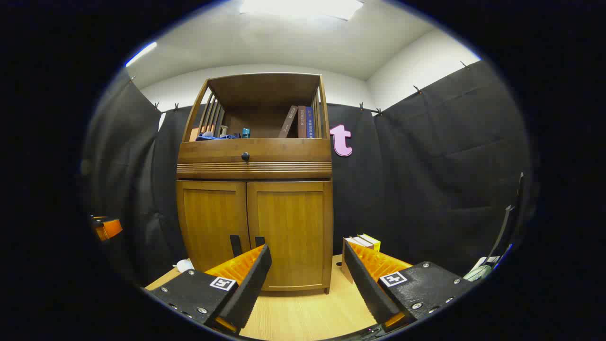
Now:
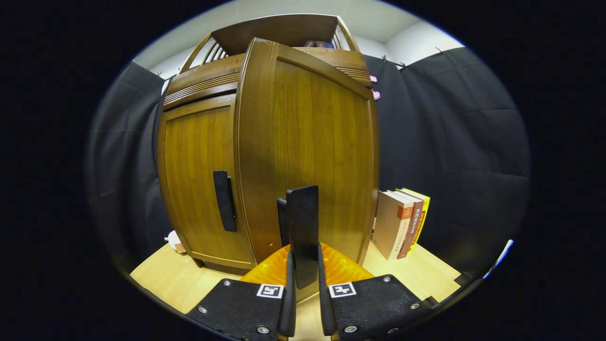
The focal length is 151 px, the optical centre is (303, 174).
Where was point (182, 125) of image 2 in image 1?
[198, 196]
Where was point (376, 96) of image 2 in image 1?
[348, 152]
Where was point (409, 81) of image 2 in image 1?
[381, 129]
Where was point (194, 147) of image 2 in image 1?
[211, 214]
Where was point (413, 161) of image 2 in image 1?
[380, 204]
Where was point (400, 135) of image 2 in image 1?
[368, 183]
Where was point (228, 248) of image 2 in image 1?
hidden
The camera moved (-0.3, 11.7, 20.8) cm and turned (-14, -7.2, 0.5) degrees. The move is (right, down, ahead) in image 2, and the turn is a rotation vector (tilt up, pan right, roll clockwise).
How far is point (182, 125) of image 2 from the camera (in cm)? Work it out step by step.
Match in image 1: (198, 196)
Lens distortion: too large to triangulate
Estimated depth ≈ 26.7 cm
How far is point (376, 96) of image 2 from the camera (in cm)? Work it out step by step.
Match in image 1: (348, 152)
Lens distortion: too large to triangulate
Estimated depth ≈ 83.9 cm
